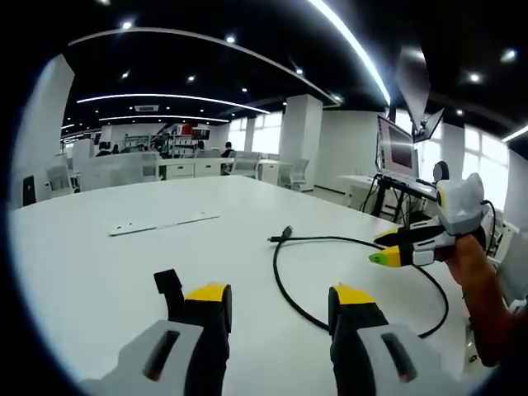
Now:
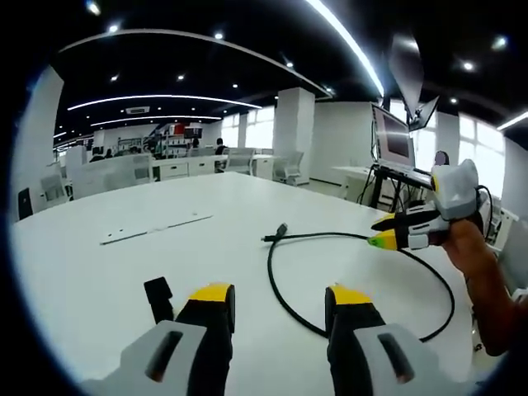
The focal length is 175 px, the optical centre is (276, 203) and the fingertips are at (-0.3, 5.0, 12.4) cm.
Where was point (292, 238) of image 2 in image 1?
[297, 239]
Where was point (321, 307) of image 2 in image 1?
[324, 306]
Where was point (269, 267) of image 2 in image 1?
[275, 267]
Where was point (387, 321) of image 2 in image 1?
[390, 321]
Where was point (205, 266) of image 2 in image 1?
[213, 263]
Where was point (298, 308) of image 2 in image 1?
[303, 306]
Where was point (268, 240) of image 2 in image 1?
[274, 240]
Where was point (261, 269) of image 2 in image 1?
[266, 268]
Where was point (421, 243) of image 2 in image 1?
[427, 260]
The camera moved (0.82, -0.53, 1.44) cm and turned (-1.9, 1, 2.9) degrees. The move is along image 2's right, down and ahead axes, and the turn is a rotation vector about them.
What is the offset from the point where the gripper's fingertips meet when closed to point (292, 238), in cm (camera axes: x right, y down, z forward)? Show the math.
Match in image 1: (297, 239)
Lens distortion: small
With the camera's turn undone = (297, 239) rotated by (1.9, -1, -2.9) degrees = (295, 232)
Shift in y = 232 - 238 = -6 px, too small to triangulate
Depth ≈ 31.8 cm
Right of the camera = (x - centre x) × depth / focal length = (292 - 276) × 31.8 / 175 = 2.9 cm
Down from the camera = (y - centre y) × depth / focal length = (238 - 203) × 31.8 / 175 = 6.4 cm
Offset = (right, down, depth) - fingertips = (2.9, 6.4, 31.8) - (-0.3, 5.0, 12.4) = (3.2, 1.4, 19.4) cm
Between the fingers? no
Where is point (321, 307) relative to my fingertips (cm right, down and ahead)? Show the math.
Match in image 1: (324, 306)
Lens distortion: too large to triangulate
Depth ≈ 17.1 cm
Right of the camera ≈ 5.2 cm
Down from the camera ≈ 12.0 cm
Offset = (right, down, depth) - fingertips = (5.2, 12.0, 17.1) - (-0.3, 5.0, 12.4) = (5.5, 7.0, 4.7) cm
Between the fingers? no
